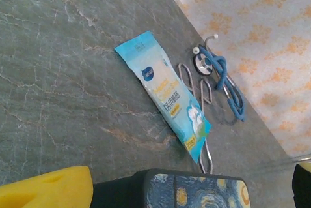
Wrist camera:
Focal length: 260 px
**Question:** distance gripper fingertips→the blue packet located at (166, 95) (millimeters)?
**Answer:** Approximately 236 mm

